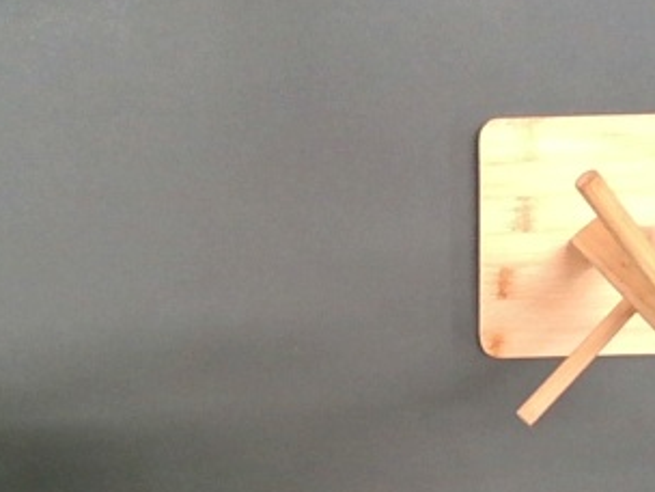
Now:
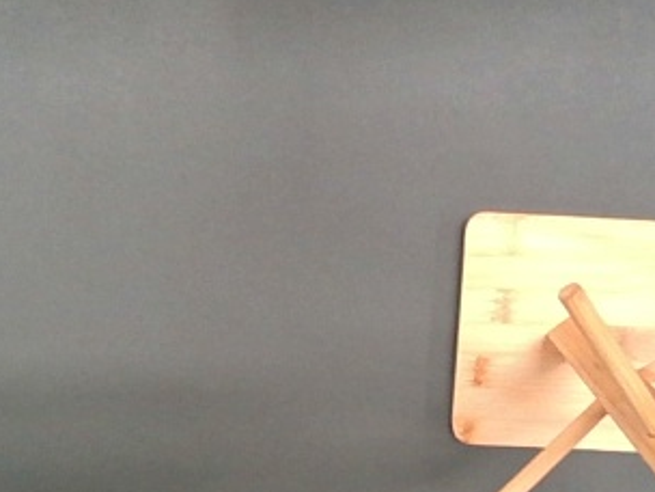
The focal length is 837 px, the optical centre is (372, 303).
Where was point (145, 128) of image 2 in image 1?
[144, 61]
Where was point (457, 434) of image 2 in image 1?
[486, 349]
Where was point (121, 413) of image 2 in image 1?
[148, 352]
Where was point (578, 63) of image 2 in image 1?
out of view
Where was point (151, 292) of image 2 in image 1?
[167, 228]
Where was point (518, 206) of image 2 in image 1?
[532, 109]
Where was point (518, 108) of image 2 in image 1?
[525, 7]
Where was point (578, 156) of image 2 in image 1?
[591, 52]
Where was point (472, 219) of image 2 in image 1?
[486, 126]
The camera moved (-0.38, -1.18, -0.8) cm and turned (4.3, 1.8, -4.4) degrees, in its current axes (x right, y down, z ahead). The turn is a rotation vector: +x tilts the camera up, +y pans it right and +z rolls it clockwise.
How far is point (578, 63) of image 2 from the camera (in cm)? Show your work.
In image 1: out of view, so can't triangulate
Estimated depth: about 54.6 cm
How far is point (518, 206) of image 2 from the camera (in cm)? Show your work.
In image 1: (532, 109)
Lens distortion: small
Corrected for the turn = (532, 109) rotated by (-4.3, -1.8, 4.4) degrees = (515, 187)
Disparity in y = 187 - 206 = -19 px
Pixels from centre = 187 - 303 = -116 px
Depth = (focal length * move down - pixels from centre * move ahead) / disparity = (837 * (-1.18) - (-116) * (-0.8)) / (-19) = (-987.66 - 92.8) / (-19) = -1080.46 / (-19) = 56.9 cm
